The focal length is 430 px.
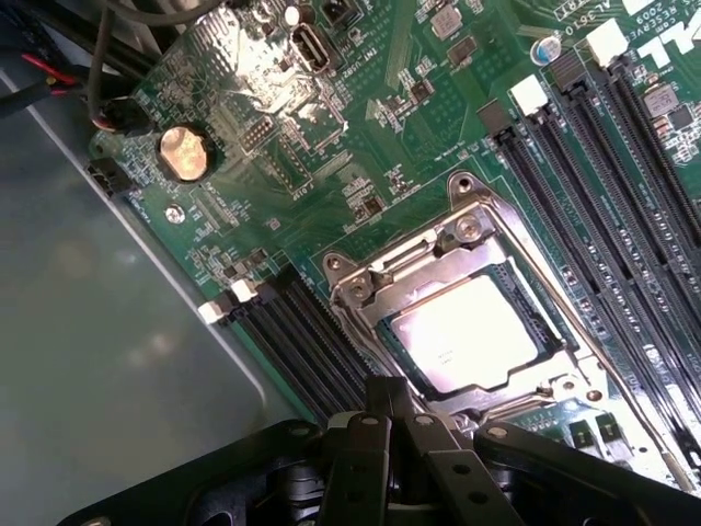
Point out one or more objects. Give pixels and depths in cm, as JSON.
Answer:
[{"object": "cpu", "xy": [466, 334], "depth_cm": 15.5}]

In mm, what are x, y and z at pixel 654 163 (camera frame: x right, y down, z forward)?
(88, -30, 123)

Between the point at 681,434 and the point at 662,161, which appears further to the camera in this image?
the point at 681,434

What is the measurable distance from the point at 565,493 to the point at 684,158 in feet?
0.331

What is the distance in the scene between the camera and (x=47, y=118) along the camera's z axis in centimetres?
16.8

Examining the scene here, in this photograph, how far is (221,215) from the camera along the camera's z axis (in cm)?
17.2

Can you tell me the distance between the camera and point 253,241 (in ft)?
0.567

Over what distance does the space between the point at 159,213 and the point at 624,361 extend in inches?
7.37

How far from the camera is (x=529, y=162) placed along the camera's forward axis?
0.131 m

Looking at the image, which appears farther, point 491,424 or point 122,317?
point 122,317

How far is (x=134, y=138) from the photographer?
16.8cm

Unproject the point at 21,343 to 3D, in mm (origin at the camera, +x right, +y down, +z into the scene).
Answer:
(-98, 23, 127)

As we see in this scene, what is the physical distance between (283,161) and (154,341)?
84 millimetres

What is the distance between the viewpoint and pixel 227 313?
0.172 meters

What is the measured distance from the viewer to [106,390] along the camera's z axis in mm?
141

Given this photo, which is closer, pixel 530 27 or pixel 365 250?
pixel 530 27

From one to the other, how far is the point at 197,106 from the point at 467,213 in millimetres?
103

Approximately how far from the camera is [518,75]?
125mm
